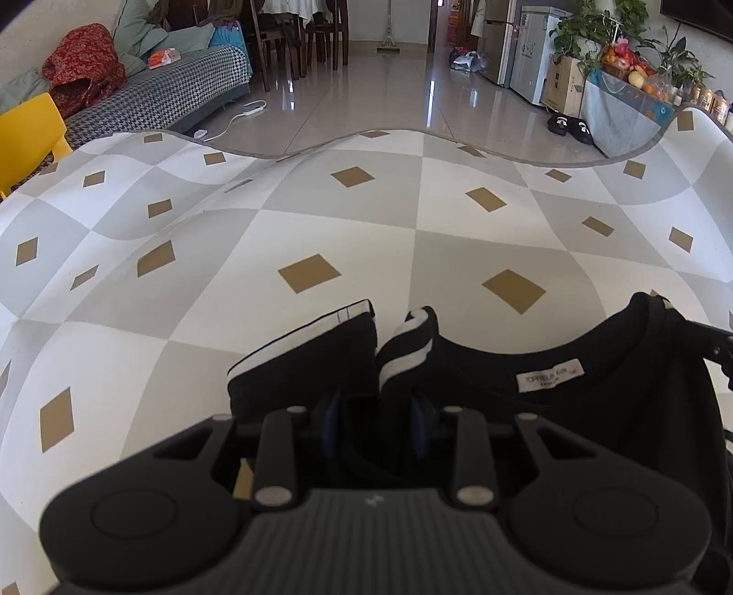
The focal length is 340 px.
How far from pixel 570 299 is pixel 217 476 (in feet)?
0.930

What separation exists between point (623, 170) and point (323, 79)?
218.2 centimetres

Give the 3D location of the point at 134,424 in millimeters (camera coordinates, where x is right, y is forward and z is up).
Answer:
(-161, 179, -74)

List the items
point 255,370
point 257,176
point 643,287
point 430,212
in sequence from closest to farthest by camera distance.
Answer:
point 255,370 → point 643,287 → point 430,212 → point 257,176

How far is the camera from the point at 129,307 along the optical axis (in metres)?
0.245

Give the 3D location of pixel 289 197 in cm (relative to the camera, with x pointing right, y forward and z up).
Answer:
(-9.8, 36.9, 13.6)

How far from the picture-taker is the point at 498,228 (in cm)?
36.3

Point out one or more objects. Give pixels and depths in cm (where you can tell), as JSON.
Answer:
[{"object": "white woven label", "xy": [550, 377]}, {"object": "checked grey-and-white mat", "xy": [320, 219], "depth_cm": 34.5}, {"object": "black cotton-like T-shirt", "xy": [595, 412], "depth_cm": 14.6}]

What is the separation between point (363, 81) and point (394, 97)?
1.475 feet

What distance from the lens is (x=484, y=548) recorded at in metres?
0.044

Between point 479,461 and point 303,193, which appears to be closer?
point 479,461

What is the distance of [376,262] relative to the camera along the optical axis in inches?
11.74

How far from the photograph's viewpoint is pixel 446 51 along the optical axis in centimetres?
324.9

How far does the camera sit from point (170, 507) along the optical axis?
0.163 ft

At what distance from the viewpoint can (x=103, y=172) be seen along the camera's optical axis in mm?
443

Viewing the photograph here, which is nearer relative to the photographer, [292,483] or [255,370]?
[292,483]

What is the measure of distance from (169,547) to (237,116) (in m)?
1.777

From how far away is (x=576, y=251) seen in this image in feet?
1.092
